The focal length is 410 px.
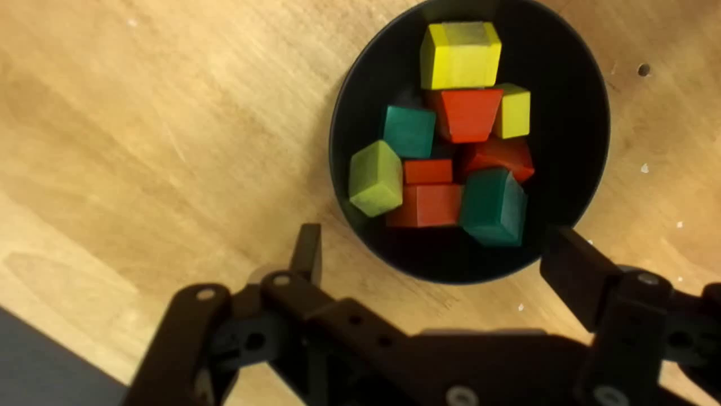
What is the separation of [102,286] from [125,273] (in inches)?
0.77

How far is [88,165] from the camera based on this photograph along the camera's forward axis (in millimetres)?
282

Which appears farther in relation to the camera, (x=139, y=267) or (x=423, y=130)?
(x=139, y=267)

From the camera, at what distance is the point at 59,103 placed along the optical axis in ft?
0.892

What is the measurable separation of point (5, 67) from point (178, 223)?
143 mm

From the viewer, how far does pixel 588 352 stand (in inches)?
3.11

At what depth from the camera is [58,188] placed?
284 mm

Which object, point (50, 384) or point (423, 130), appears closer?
point (423, 130)

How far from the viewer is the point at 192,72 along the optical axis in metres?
0.277

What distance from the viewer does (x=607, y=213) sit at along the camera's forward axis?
33.8 centimetres

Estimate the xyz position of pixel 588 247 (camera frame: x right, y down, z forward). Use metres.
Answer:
(0.074, 0.014, 0.136)

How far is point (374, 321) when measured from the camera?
9.0 cm

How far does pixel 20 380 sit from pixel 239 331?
1.048ft

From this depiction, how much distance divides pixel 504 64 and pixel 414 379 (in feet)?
0.853

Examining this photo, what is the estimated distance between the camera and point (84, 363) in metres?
0.315

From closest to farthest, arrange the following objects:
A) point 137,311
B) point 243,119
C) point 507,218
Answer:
point 507,218, point 243,119, point 137,311

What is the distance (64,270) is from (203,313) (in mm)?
266

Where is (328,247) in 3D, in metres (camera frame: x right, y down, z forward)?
(-0.026, 0.032, 0.316)

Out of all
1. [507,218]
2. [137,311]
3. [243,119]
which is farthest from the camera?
[137,311]

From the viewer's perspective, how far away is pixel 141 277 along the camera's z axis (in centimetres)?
30.4

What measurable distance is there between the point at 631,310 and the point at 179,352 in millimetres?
100

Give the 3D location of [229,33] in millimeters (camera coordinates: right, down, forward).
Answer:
(-88, -114, 274)
